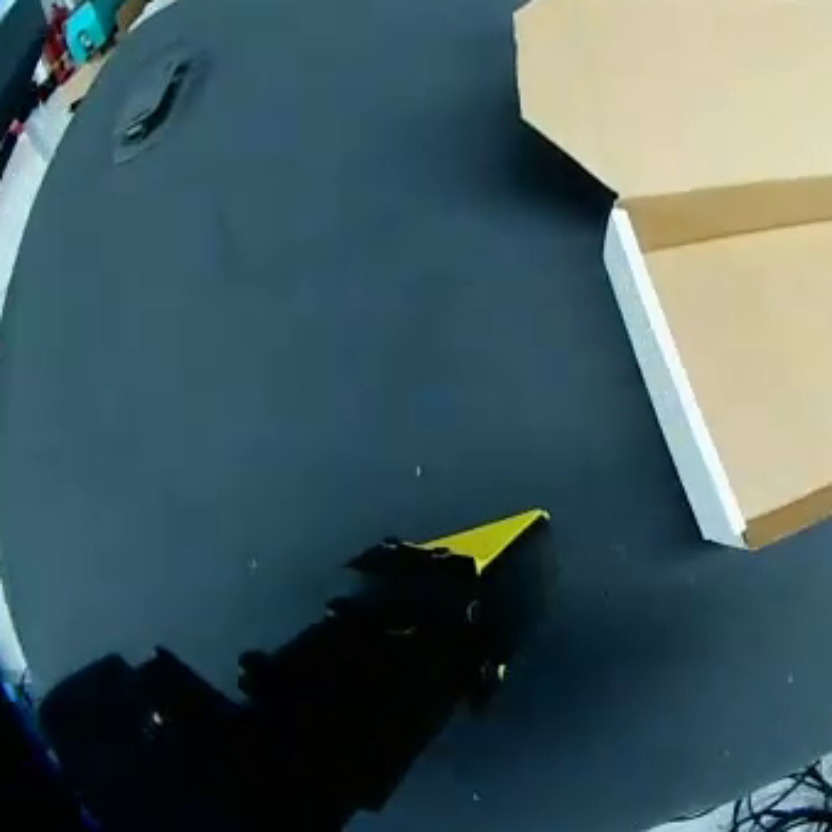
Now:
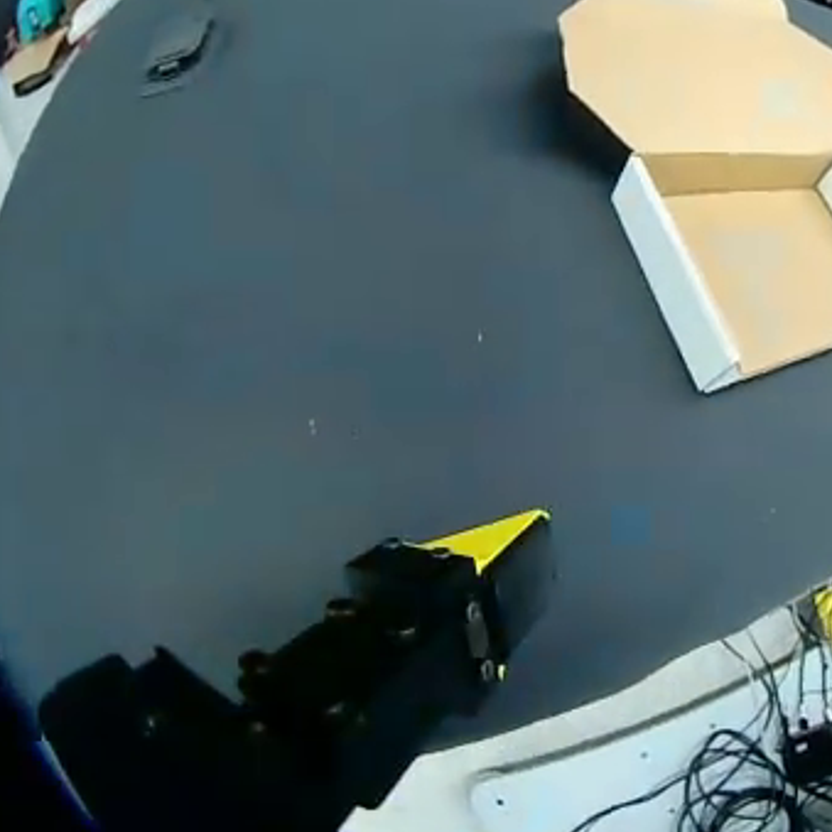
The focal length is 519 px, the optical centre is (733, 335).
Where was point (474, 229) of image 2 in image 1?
[422, 317]
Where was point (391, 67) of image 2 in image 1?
[352, 99]
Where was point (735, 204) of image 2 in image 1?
[784, 248]
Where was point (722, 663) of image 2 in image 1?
hidden
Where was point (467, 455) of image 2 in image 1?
hidden
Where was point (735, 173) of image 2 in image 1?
[781, 206]
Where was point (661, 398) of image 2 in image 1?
[651, 546]
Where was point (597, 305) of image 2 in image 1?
[573, 419]
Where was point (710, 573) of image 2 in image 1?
[698, 747]
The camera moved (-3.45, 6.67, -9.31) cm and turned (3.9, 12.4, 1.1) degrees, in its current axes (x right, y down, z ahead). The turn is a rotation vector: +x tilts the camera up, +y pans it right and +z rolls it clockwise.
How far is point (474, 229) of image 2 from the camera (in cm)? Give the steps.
Match in image 1: (422, 317)
Lens distortion: too large to triangulate
Depth by eye ~ 26.1 cm
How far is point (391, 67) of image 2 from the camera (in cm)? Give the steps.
Match in image 1: (352, 99)
Lens distortion: too large to triangulate
Depth by eye ~ 27.4 cm
